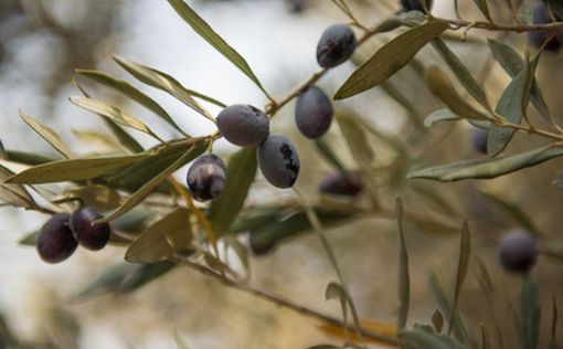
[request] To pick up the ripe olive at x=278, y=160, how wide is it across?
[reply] 1.4 cm.
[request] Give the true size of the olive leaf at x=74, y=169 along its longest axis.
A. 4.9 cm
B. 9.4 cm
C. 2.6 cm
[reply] A
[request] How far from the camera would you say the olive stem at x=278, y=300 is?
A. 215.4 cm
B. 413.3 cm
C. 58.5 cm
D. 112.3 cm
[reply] C
